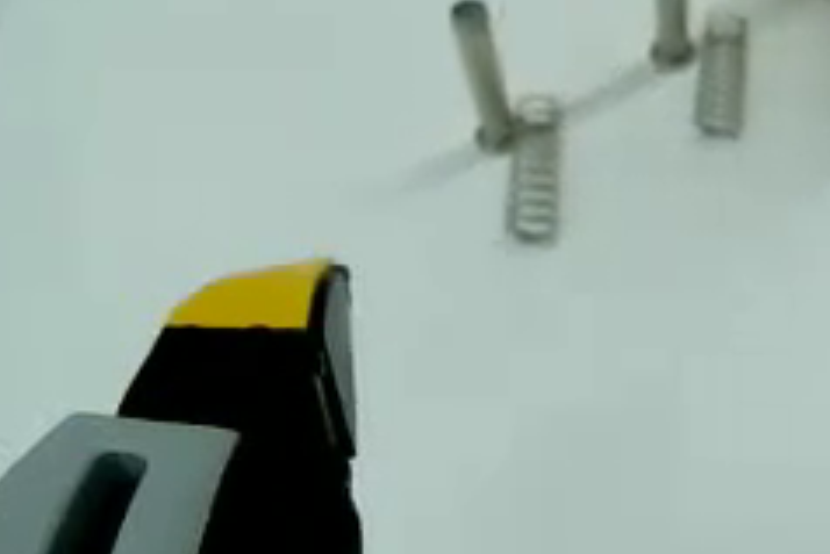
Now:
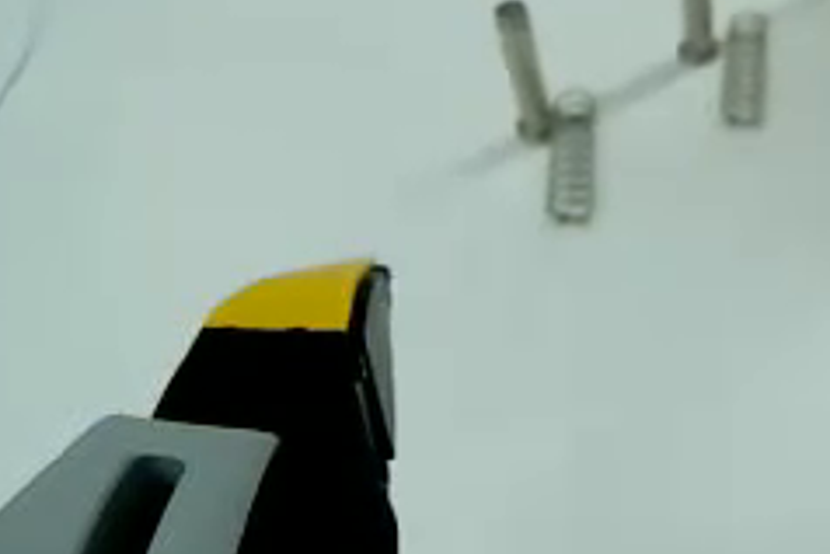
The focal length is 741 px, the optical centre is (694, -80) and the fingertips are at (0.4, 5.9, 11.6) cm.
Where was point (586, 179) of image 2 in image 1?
[550, 192]
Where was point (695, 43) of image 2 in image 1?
[669, 46]
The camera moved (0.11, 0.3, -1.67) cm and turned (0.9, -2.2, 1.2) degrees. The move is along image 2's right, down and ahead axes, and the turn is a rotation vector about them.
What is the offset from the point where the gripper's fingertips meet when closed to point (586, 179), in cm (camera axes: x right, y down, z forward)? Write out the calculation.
In image 1: (550, 192)
Lens distortion: too large to triangulate
Depth by eye ≈ 24.2 cm
Right of the camera ≈ -3.7 cm
Down from the camera ≈ 8.9 cm
From the fingertips = (right, down, depth) - fingertips = (-3.7, 8.9, 24.2) - (0.4, 5.9, 11.6) = (-4.1, 3.0, 12.6) cm
Would closing now pinch that exact spot? no
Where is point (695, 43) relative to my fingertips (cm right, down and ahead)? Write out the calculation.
In image 1: (669, 46)
Lens distortion: small
Without the rotation = (669, 46) rotated by (-0.9, 2.2, -1.2) degrees = (700, 58)
Disparity in y = 58 - 43 = 15 px
Pixels from centre = 58 - (-80) = 138 px
Depth = (focal length × move down - pixels from centre × move ahead) / disparity = (741 × 0.3 - 138 × (-1.67)) / 15 = (222.3 - (-230.46)) / 15 = 452.76 / 15 = 30.2 cm
Right of the camera = (x - centre x) × depth / focal length = (695 - 694) × 30.2 / 741 = 0.0 cm
Down from the camera = (y - centre y) × depth / focal length = (43 - (-80)) × 30.2 / 741 = 5.0 cm
From the fingertips = (right, down, depth) - fingertips = (0.0, 5.0, 30.2) - (0.4, 5.9, 11.6) = (-0.4, -0.9, 18.6) cm
Would closing now pinch that exact spot? no
